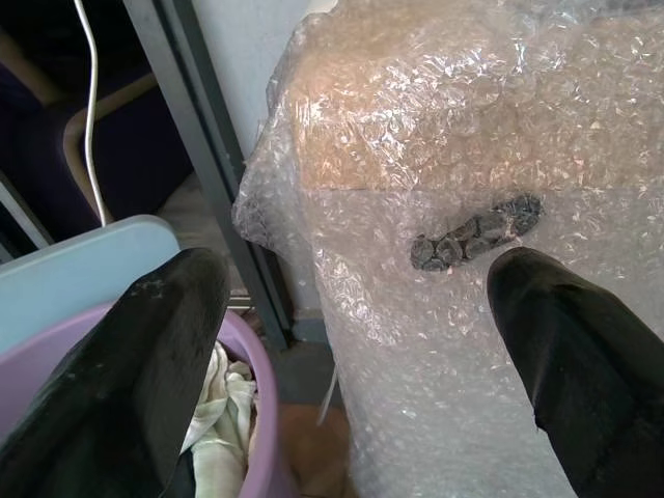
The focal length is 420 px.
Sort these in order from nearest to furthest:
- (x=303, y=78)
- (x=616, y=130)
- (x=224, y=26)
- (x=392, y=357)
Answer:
(x=616, y=130) → (x=303, y=78) → (x=392, y=357) → (x=224, y=26)

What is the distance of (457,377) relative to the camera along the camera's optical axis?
0.198 meters

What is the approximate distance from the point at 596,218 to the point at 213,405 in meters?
0.305

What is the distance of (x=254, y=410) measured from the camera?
342 millimetres

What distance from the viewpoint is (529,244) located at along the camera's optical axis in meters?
0.149

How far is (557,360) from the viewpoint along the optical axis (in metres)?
0.073

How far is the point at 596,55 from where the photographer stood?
4.78 inches

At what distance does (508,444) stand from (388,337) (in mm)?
80

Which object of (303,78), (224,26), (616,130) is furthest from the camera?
(224,26)

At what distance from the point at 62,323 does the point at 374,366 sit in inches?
13.89

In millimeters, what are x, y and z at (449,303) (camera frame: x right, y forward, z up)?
(48, 175, -23)

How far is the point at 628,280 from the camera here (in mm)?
147

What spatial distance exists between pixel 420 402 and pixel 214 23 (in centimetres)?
66.8

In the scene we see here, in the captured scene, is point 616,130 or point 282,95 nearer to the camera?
point 616,130

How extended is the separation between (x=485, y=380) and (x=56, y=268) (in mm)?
436

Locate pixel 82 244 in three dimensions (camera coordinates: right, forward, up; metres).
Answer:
(-0.265, 0.441, 0.004)

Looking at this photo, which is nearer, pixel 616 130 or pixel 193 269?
pixel 193 269

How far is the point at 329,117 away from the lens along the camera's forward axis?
0.510ft

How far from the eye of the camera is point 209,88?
2.296 ft

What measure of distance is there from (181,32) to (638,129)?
67.3cm

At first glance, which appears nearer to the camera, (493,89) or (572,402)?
(572,402)

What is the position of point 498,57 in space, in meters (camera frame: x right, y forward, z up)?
(0.050, 0.129, 0.059)

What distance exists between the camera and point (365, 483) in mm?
311
